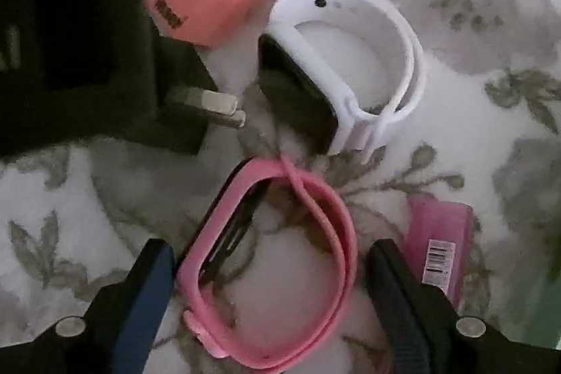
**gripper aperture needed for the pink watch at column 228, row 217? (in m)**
0.048

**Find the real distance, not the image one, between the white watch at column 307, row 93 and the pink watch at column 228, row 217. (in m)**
0.041

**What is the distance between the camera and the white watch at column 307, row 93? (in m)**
0.114

